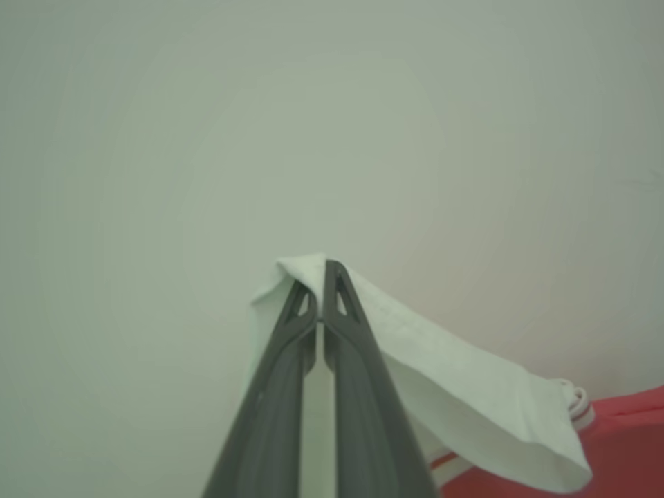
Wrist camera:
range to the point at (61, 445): 204 mm
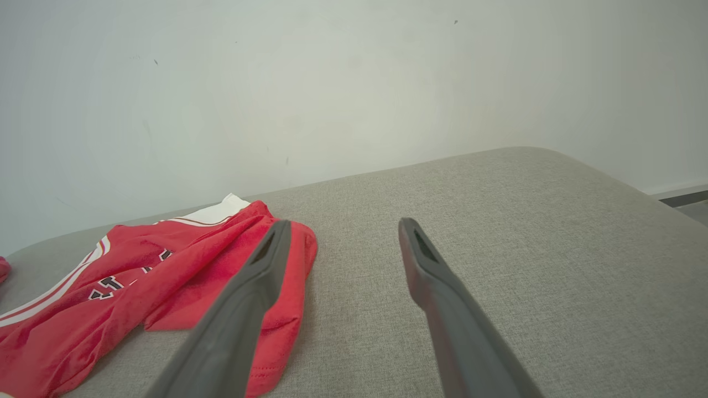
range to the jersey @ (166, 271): 245 mm
